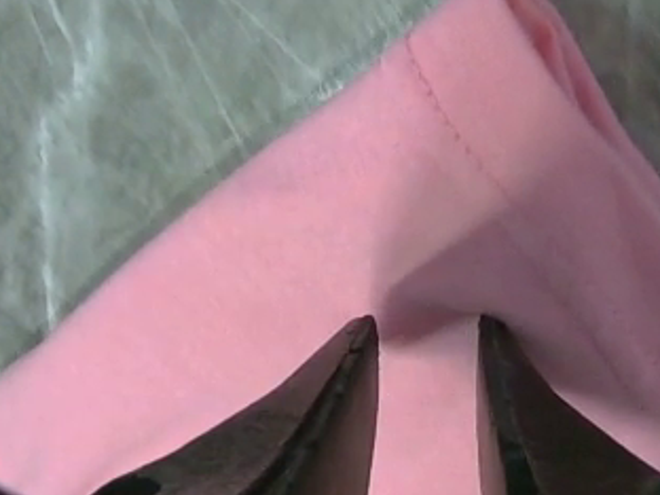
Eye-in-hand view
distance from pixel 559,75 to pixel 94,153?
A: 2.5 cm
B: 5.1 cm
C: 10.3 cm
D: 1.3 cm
C
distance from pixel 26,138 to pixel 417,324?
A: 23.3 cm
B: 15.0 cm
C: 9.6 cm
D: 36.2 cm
C
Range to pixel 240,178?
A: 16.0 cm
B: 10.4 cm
A
